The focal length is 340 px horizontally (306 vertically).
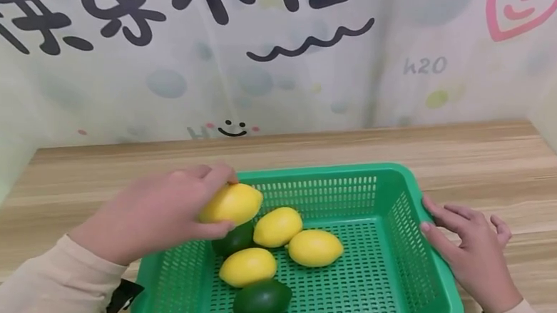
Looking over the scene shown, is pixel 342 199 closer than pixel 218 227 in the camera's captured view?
No

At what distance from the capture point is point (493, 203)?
20.68 inches

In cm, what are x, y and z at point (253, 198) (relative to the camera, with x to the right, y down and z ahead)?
(-2.9, 5.7, 41.4)

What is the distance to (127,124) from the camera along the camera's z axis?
0.690 meters

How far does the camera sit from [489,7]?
0.528 meters

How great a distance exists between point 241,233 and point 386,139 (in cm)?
37.6

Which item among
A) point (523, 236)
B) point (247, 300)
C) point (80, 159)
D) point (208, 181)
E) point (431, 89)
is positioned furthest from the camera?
point (80, 159)

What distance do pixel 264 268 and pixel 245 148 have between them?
0.313 m

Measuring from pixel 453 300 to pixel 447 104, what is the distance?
46.6 centimetres

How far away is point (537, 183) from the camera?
21.82 inches

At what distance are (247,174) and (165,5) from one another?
272 millimetres

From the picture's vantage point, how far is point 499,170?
1.911 feet

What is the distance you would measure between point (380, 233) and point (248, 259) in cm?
20.6

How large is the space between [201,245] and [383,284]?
0.271 metres

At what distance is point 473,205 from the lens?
53.0 cm

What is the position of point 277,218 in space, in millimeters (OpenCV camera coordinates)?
(-2, 100, 496)

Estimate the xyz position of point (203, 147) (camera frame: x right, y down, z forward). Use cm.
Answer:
(-14.4, -1.6, 71.3)

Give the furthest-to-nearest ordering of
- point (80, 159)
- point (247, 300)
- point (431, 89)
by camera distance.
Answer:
point (80, 159)
point (431, 89)
point (247, 300)

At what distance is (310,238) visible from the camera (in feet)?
1.538

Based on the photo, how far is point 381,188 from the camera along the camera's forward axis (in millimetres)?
495

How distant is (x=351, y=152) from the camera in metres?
0.670
